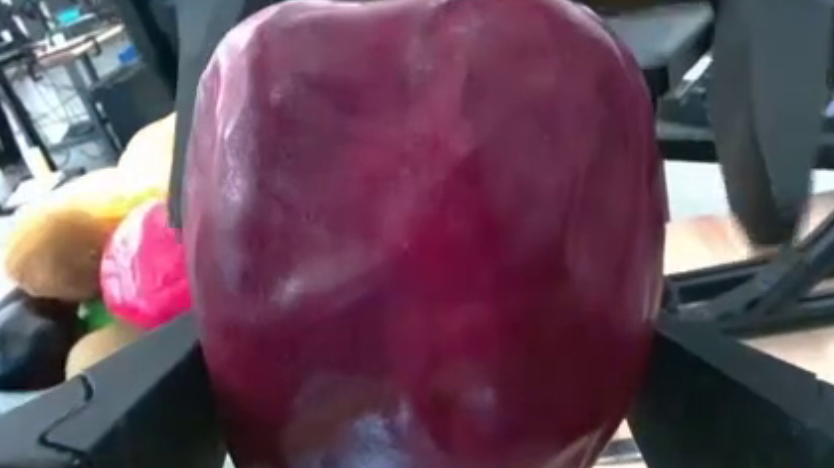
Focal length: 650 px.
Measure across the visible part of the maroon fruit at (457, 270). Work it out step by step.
Real size ≈ 5.3 cm
Opposite edges: (191, 270), (660, 270)
Size in pixels = 660 − 191 = 469 px
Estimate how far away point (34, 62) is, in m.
4.01
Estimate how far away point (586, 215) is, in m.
0.07
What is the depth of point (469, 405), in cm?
6.5
